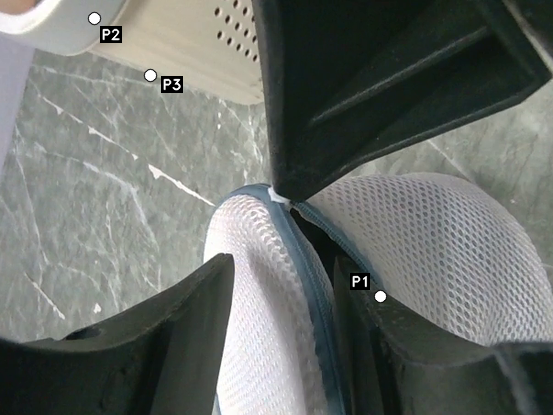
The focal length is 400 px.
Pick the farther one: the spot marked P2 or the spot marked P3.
The spot marked P3
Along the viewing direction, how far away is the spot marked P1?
About 9.9 cm
